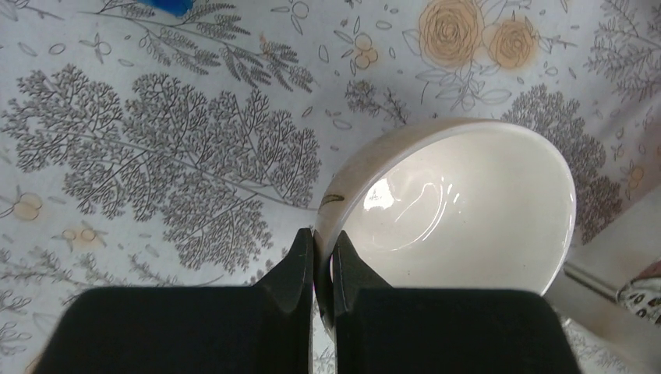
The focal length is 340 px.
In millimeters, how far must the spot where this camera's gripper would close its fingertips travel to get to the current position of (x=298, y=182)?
53

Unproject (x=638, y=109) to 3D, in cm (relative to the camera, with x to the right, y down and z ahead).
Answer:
(20.7, -5.5, 22.4)

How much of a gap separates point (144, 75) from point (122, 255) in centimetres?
9.8

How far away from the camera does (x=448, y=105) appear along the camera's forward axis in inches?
7.82

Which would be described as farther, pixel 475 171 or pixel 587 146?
pixel 587 146

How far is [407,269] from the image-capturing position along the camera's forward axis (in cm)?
18.7

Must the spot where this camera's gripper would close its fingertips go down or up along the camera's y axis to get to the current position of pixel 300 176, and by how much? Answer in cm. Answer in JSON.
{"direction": "up", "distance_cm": 2.7}

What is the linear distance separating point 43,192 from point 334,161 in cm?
15.3

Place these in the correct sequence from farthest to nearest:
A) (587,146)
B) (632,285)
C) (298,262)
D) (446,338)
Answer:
1. (587,146)
2. (632,285)
3. (298,262)
4. (446,338)

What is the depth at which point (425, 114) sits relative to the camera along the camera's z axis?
0.197m

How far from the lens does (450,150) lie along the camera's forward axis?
0.537 feet

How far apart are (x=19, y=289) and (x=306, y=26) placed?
209 mm

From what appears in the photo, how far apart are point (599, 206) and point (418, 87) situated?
0.166 metres

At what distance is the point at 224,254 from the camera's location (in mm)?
196

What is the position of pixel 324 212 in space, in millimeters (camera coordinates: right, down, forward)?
(-3, 8, 126)

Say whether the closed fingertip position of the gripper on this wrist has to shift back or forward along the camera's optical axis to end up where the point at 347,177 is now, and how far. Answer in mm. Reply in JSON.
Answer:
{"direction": "back", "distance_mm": 22}

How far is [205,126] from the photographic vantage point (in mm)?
176

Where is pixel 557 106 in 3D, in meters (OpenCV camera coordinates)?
(0.145, -0.054, 0.212)

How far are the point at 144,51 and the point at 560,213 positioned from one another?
20.9 centimetres

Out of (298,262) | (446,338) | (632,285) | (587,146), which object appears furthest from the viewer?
(587,146)

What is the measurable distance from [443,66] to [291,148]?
0.099 m

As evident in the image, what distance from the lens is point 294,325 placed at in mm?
45

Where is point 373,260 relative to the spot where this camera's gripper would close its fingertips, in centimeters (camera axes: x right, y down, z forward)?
(2.5, 2.0, 3.5)

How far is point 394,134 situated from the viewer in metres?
0.132

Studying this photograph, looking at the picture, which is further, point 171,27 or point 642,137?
point 642,137

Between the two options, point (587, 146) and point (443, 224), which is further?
point (587, 146)

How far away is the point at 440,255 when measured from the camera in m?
0.187
